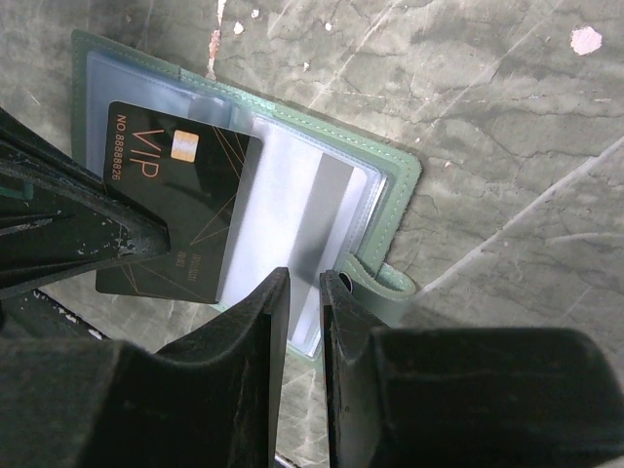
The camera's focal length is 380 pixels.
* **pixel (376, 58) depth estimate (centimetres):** 13
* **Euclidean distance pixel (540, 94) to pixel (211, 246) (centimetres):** 13
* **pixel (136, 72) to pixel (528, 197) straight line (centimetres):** 16
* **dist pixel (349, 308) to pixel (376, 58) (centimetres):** 8
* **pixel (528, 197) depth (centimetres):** 12
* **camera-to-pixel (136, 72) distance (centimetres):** 16
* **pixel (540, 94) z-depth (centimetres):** 11
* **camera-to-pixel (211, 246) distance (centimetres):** 17
